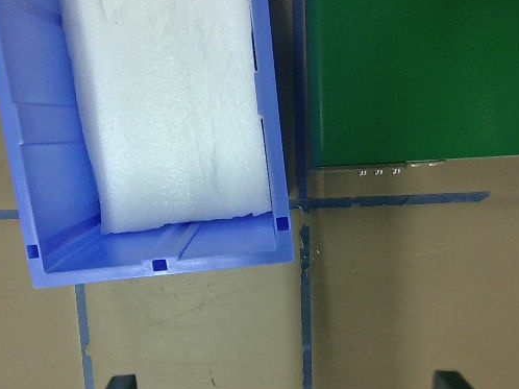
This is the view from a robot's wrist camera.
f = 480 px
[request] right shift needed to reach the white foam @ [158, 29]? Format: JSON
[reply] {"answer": false}
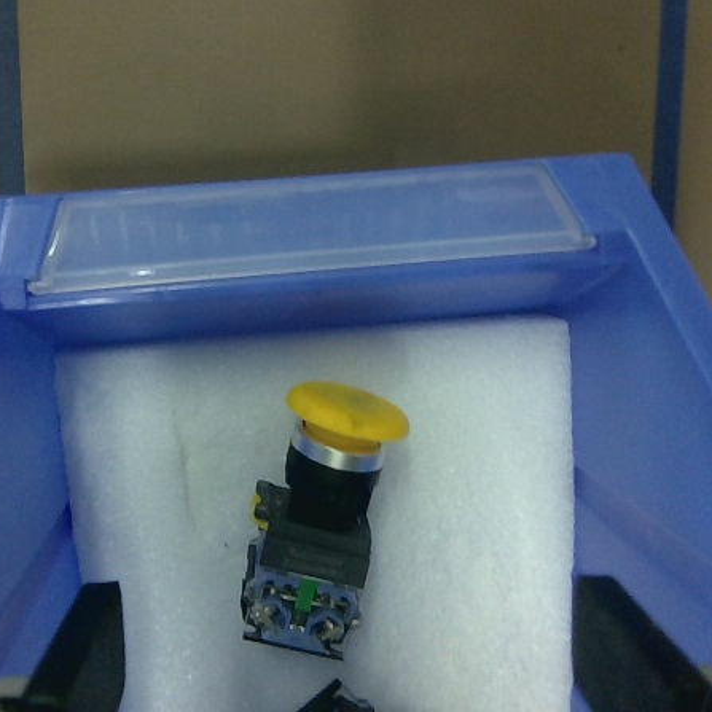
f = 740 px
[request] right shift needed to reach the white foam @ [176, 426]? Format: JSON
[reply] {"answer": false}
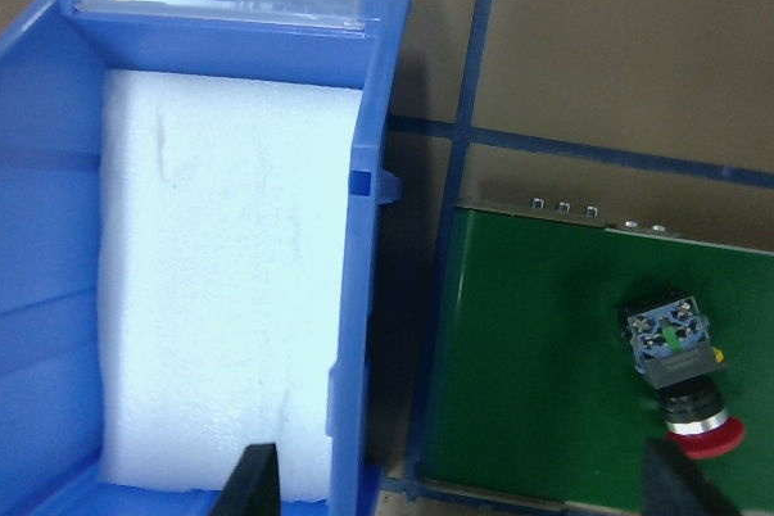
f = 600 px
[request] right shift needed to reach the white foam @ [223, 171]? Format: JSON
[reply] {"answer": false}
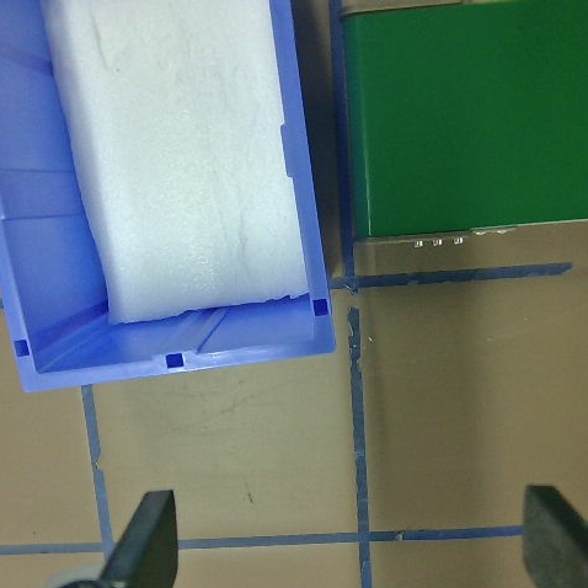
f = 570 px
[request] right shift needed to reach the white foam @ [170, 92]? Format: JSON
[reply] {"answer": false}
